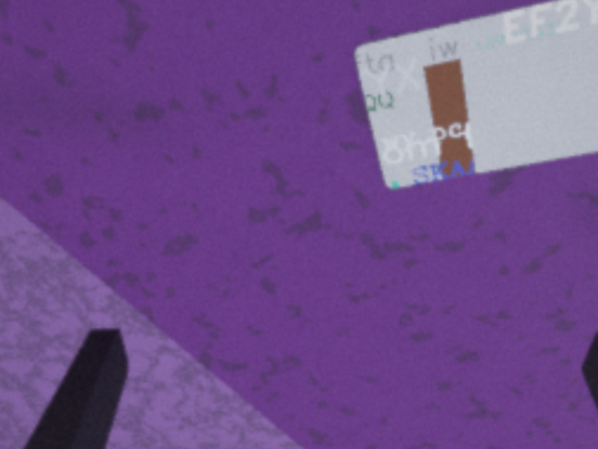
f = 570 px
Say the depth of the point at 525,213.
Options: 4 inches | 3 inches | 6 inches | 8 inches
8 inches
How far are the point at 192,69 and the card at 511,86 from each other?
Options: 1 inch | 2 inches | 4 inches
4 inches
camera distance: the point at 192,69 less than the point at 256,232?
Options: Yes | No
Yes
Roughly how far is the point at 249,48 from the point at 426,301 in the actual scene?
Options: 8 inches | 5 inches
5 inches
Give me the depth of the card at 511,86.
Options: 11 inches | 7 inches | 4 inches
7 inches
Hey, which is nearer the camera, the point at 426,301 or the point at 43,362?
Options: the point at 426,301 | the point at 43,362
the point at 426,301
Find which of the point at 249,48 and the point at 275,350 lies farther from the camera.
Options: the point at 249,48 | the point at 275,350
the point at 275,350
